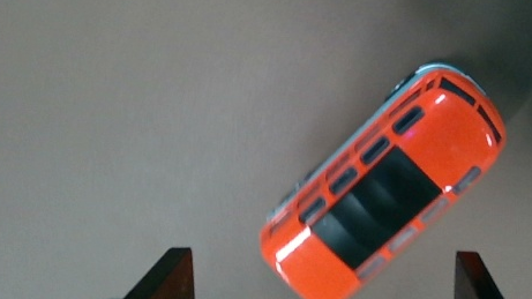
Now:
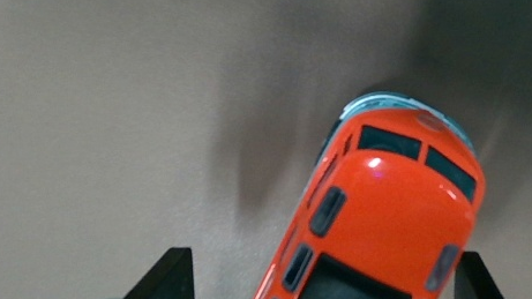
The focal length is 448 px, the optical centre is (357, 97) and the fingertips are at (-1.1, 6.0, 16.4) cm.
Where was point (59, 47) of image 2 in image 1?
out of view
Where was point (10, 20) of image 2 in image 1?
out of view
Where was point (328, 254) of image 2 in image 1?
[399, 148]
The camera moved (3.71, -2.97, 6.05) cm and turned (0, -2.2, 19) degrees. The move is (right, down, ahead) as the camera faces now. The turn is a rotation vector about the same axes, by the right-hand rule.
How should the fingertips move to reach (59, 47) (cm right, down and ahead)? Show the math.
In image 1: out of view, so can't triangulate
Estimated depth ≈ 17.4 cm
Right of the camera = (x − centre x) × depth ÷ focal length = (59 − 357) × 17.4 ÷ 448 = -11.6 cm
Down from the camera = (y − centre y) × depth ÷ focal length = (47 − 97) × 17.4 ÷ 448 = -1.9 cm
Offset = (right, down, depth) − fingertips = (-11.6, -1.9, 17.4) − (-1.1, 6.0, 16.4) = (-10.5, -7.9, 1.0) cm
Between the fingers? no
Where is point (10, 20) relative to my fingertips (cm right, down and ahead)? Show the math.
In image 1: out of view, so can't triangulate
Estimated depth ≈ 17.4 cm
Right of the camera = (x − centre x) × depth ÷ focal length = (10 − 357) × 17.4 ÷ 448 = -13.5 cm
Down from the camera = (y − centre y) × depth ÷ focal length = (20 − 97) × 17.4 ÷ 448 = -3.0 cm
Offset = (right, down, depth) − fingertips = (-13.5, -3.0, 17.4) − (-1.1, 6.0, 16.4) = (-12.4, -9.0, 1.0) cm
Between the fingers? no
